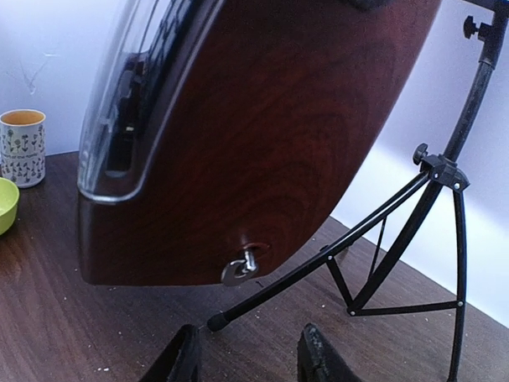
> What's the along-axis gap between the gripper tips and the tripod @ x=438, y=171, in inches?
7.2 inches
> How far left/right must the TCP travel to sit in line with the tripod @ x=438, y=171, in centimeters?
20.8 centimeters to the right
